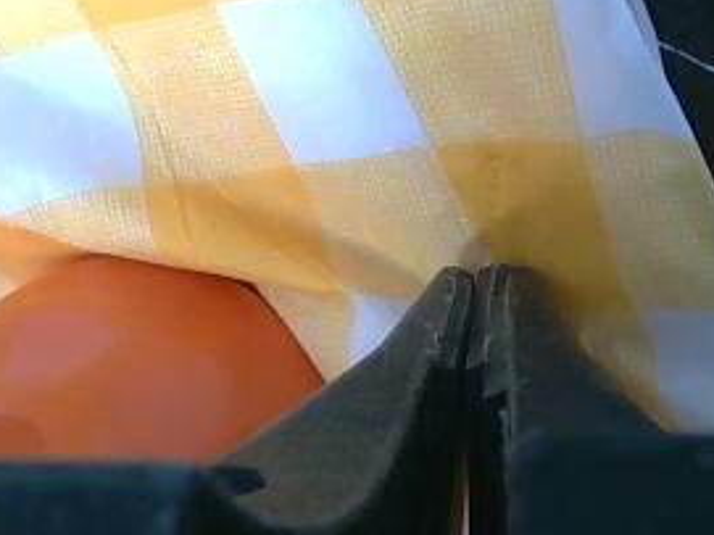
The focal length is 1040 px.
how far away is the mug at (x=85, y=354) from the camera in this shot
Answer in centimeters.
~15 centimeters.

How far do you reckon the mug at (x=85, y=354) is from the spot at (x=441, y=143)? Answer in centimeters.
~6 centimeters.

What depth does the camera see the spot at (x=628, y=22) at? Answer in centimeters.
~12 centimeters.

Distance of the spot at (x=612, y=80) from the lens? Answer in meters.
~0.12 meters.

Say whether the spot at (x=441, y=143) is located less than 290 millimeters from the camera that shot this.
Yes.

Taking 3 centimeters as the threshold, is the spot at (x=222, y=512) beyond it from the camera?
Yes.

